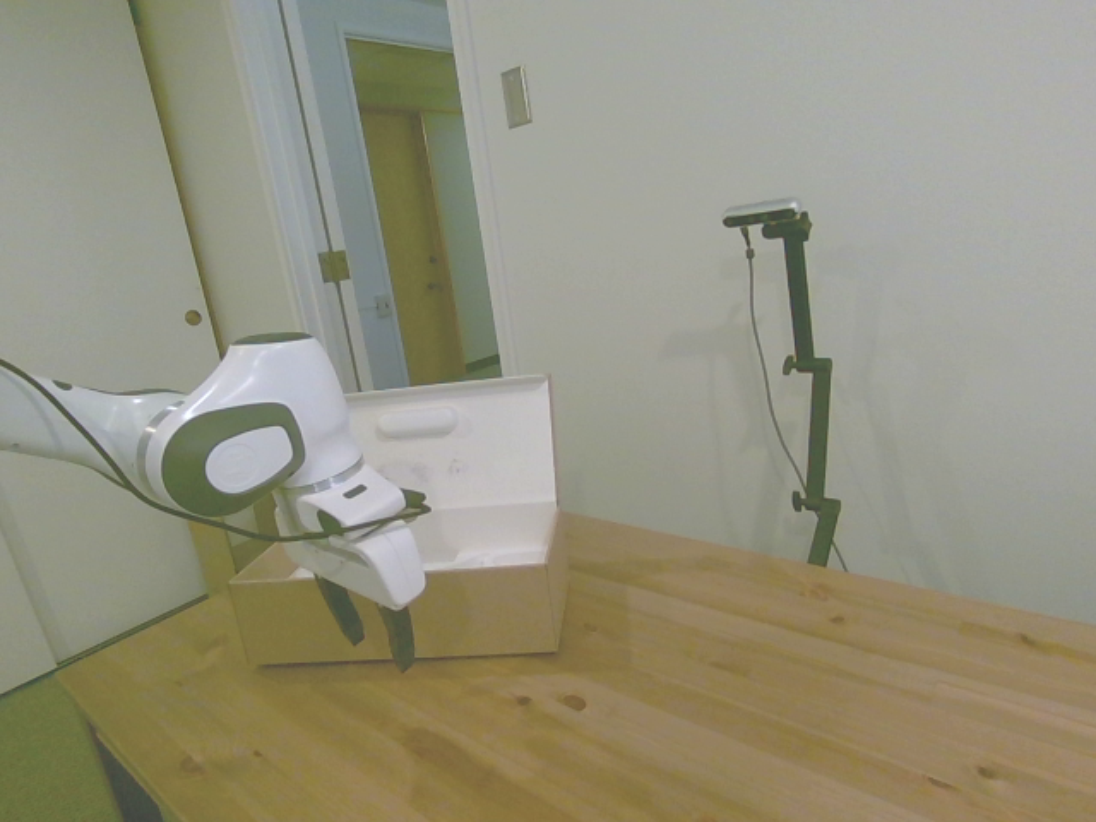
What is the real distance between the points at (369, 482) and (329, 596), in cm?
17.1
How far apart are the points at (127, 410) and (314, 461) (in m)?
0.16
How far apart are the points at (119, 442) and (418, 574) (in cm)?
27.3
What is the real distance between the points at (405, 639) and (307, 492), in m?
0.18
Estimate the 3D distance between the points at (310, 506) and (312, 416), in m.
0.08
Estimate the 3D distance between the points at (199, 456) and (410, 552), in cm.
19.3
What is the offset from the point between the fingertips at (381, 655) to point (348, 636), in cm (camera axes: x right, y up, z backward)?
-3.9, 1.5, -1.5
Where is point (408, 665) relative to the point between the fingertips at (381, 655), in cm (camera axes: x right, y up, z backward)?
3.5, 0.2, 3.3
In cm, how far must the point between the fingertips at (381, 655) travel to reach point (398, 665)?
5.3
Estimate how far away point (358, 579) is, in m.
0.63
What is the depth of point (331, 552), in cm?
64.7
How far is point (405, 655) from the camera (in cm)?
66.7
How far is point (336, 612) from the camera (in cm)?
71.4
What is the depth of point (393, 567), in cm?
59.1
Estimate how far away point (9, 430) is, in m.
0.51
